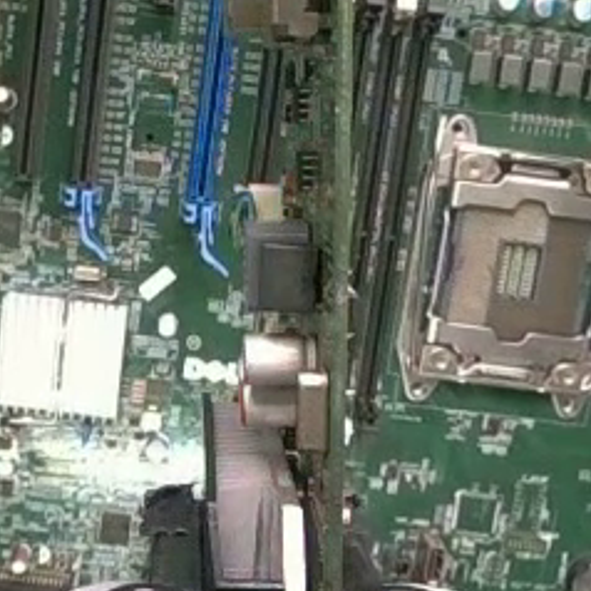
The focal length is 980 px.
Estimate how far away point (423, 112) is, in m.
0.343
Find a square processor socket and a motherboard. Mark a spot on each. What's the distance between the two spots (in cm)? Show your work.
Square processor socket: pixel (510, 299), depth ≈ 34.9 cm
Motherboard: pixel (582, 8), depth ≈ 33.1 cm
Offset across the image ≈ 10.2 cm
Depth offset = 34.9 - 33.1 = 1.8 cm
Distance = √(offset across the image² + depth offset²) = √(10.2² + 1.8²) = 10.4 cm
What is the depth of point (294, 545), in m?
0.122
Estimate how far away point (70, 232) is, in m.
0.347
